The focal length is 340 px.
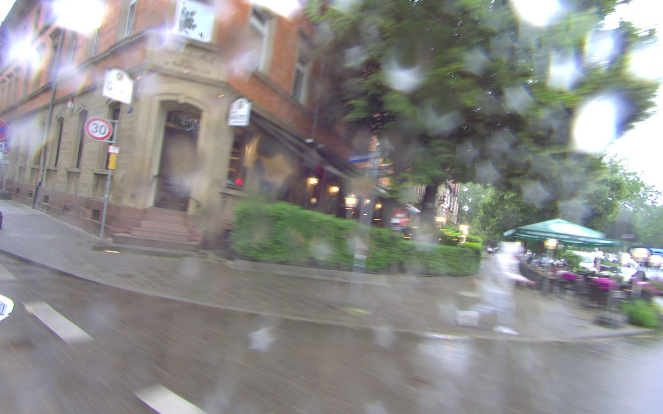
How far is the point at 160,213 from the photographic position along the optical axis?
9.61 meters

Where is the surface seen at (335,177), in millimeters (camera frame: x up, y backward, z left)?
(1072, -9661, -66)

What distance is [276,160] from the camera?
12329 millimetres

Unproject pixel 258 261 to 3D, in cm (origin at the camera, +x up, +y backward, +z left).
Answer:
(-108, -848, 187)

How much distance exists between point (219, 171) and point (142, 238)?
8.64ft

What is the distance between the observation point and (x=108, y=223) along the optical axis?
923 centimetres

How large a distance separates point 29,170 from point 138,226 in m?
11.6

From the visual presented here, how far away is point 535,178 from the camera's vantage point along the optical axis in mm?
10656

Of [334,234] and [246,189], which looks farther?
[246,189]

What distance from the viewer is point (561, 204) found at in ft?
39.4

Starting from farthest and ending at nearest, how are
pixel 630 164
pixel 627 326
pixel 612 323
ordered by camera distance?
pixel 630 164
pixel 627 326
pixel 612 323

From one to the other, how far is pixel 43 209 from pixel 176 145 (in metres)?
8.35

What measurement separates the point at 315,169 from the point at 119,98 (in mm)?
7872

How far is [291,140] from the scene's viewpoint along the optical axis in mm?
11944

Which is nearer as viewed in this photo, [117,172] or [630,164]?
[117,172]

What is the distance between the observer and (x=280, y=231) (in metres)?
8.49

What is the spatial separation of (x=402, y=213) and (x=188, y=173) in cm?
636

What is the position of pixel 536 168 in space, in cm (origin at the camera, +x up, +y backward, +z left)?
(139, -1028, -614)

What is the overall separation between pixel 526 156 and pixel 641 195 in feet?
188

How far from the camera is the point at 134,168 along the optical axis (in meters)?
9.06

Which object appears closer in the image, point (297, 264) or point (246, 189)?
point (297, 264)

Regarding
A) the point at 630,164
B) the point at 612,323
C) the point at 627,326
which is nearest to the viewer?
the point at 612,323

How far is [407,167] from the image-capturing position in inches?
381
